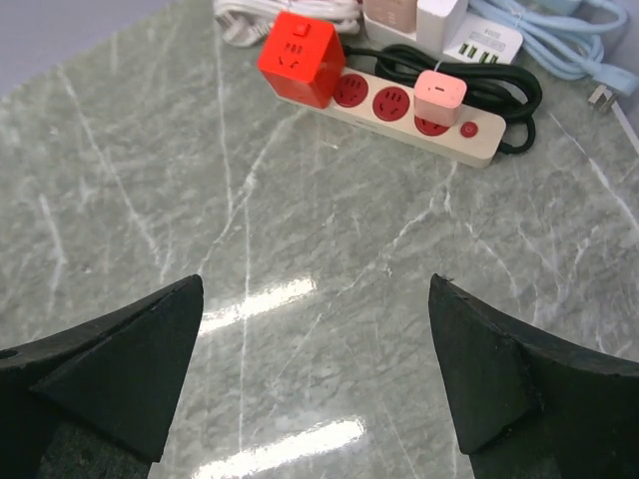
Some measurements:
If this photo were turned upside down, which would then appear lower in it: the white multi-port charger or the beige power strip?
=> the white multi-port charger
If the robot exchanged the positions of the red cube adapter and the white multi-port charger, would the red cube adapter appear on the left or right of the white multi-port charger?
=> right
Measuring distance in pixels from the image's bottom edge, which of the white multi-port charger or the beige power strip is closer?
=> the beige power strip
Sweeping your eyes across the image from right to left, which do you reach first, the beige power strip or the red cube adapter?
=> the beige power strip
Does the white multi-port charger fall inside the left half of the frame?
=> no
